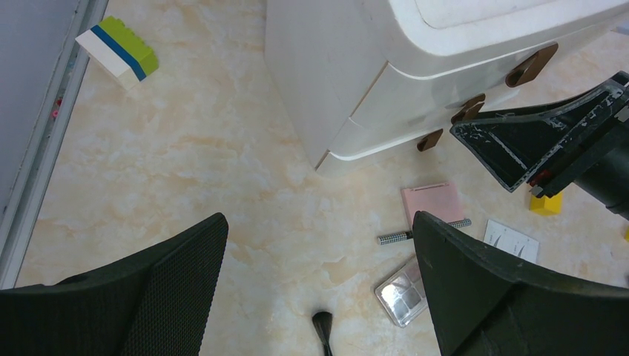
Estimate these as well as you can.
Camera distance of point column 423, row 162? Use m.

Its depth is about 0.432 m.

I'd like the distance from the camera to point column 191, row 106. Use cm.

I'd estimate 38.8 cm.

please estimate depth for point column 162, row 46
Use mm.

I'd say 399 mm.

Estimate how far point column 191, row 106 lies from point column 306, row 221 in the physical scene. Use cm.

Around 19.7 cm.

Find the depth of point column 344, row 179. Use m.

Depth: 0.404 m.

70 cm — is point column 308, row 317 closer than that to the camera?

yes

